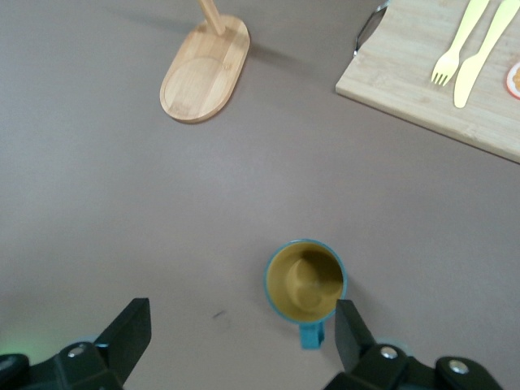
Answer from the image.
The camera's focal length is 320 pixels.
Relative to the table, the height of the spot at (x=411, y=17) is 1.7 centimeters.
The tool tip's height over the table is 25.1 centimeters.
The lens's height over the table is 41.7 centimeters.
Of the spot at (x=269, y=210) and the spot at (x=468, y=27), the spot at (x=468, y=27) is higher.
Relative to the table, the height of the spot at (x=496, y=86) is 1.8 centimeters.
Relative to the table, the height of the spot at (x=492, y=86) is 1.8 centimeters.
